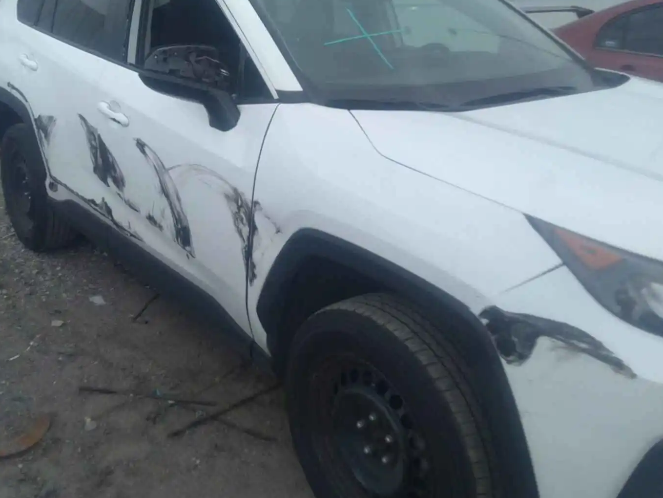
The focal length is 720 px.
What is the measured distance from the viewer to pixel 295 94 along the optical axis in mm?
2309

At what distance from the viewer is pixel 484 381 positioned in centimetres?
178

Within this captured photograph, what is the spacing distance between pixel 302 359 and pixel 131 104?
4.35 ft

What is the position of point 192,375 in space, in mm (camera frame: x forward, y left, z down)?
(3308, 639, 577)

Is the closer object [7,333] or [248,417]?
[248,417]

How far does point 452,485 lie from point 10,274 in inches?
128

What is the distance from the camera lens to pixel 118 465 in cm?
273

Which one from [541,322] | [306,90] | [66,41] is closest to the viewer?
[541,322]

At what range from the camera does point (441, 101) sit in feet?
7.72

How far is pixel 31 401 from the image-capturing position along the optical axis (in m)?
3.09

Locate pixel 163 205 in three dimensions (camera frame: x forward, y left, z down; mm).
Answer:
(2779, 658, -170)

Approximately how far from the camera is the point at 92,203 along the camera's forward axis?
11.0 feet

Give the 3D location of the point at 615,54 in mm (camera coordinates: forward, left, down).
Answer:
(5127, -1979, -1365)

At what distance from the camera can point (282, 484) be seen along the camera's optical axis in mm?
2693

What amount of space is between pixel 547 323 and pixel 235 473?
1523 mm

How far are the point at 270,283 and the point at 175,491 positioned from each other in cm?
89

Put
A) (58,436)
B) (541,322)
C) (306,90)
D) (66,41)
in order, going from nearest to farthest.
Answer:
(541,322) → (306,90) → (58,436) → (66,41)

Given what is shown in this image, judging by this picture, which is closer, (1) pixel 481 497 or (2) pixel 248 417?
(1) pixel 481 497

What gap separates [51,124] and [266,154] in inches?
68.8

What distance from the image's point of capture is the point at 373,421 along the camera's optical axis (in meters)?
2.12

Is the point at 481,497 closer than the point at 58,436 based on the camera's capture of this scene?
Yes

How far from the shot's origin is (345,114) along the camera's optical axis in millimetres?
2199

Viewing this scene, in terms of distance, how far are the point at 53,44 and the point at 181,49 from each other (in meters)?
1.35
